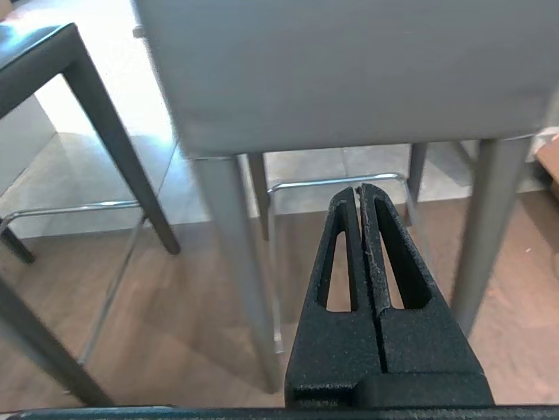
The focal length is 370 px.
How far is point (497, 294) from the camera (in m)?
0.896
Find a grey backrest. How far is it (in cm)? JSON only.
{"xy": [292, 73], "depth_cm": 33.4}
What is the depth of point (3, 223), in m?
0.897
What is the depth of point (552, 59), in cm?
34.7
